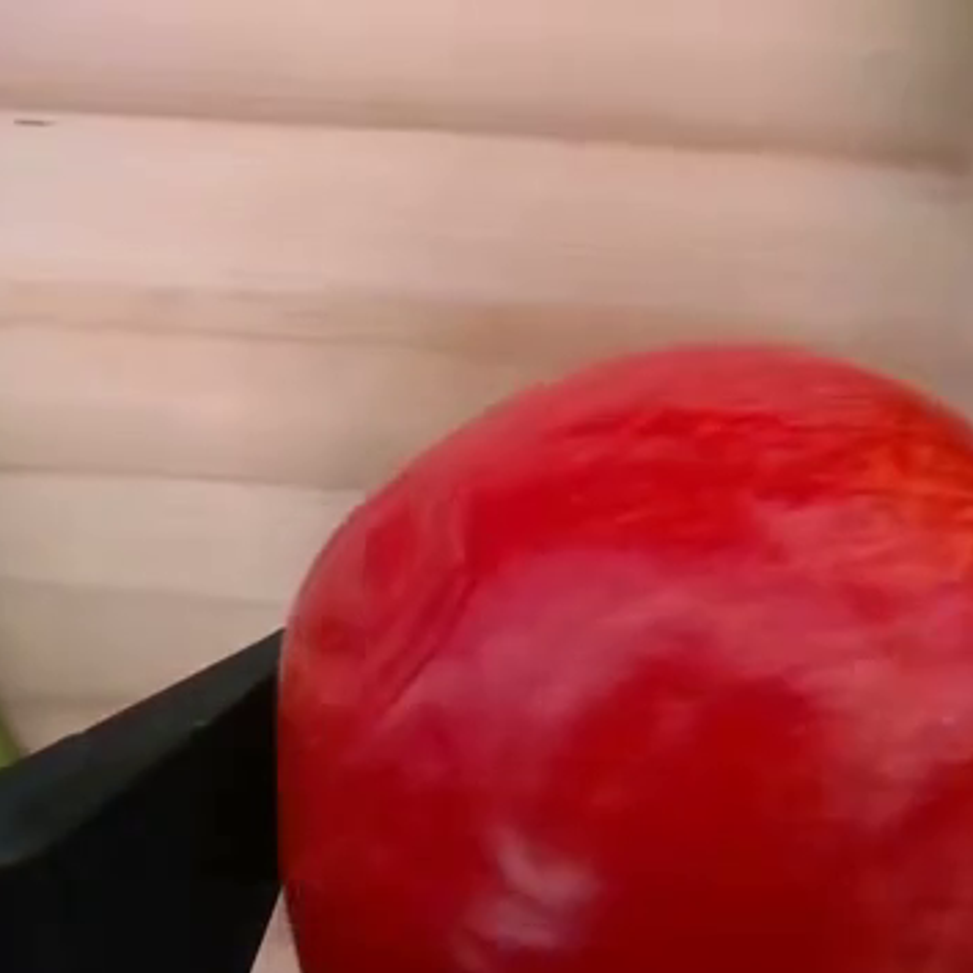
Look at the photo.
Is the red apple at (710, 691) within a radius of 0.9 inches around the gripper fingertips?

no

